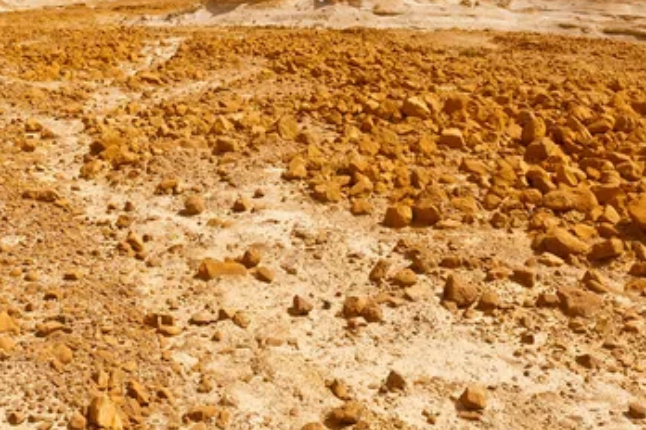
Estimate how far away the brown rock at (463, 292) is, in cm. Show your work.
Opposite edges: (442, 291), (480, 291)
Actual span ≈ 26.7 cm
Span in the image = 480 − 442 = 38 px
Focal length ≈ 700 px
Depth = focal length × actual span ÷ span in the image = 700 × 26.7 ÷ 38 = 491.8 cm
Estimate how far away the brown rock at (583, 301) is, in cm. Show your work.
Opposite edges: (559, 300), (603, 305)
Actual span ≈ 30.6 cm
Span in the image = √((603 − 559)² + (305 − 300)²) = 44 px
Depth = focal length × actual span ÷ span in the image = 700 × 30.6 ÷ 44 = 486.8 cm
